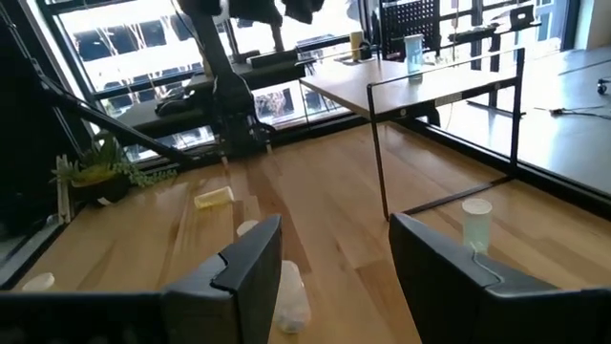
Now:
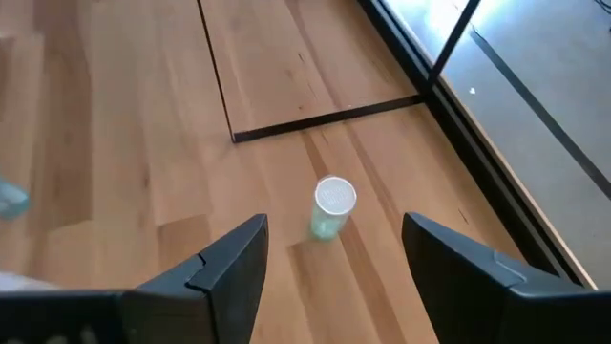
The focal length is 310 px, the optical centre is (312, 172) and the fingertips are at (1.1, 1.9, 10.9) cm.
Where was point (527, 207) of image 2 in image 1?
out of view
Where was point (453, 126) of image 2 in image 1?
[546, 181]
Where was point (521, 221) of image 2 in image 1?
out of view
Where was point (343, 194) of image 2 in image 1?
[482, 204]
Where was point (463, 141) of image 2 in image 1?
[560, 188]
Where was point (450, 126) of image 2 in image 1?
[543, 183]
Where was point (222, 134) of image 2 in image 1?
[379, 219]
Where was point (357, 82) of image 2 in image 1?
[459, 178]
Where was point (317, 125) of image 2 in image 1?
[442, 204]
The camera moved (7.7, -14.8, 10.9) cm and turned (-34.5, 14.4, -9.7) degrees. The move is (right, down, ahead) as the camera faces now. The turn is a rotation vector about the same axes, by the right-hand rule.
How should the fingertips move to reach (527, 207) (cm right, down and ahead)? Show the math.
Same point in image 1: out of view, so can't triangulate
Depth ~ 25.3 cm
Right of the camera ~ 17.8 cm
Down from the camera ~ 2.9 cm
From the fingertips = (right, down, depth) - fingertips = (17.8, 2.9, 25.3) - (1.1, 1.9, 10.9) = (16.7, 1.0, 14.4) cm
Between the fingers? no
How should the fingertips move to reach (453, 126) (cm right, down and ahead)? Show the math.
Same point in image 1: (546, 181)
Lens distortion: small
Corrected for the turn = (546, 181) rotated by (34.5, -14.4, 9.7) degrees = (473, 23)
Shift in y = 23 - 126 = -103 px
Pixels from centre = 23 - 172 = -149 px
Depth = (focal length * move down - pixels from centre * move ahead) / shift = (310 * (-14.8) - (-149) * 10.9) / (-103) = (-4588 - (-1624.1)) / (-103) = -2963.9 / (-103) = 28.8 cm
Right of the camera ~ 13.3 cm
Down from the camera ~ -4.3 cm
From the fingertips = (right, down, depth) - fingertips = (13.3, -4.3, 28.8) - (1.1, 1.9, 10.9) = (12.2, -6.2, 17.9) cm
Between the fingers? no
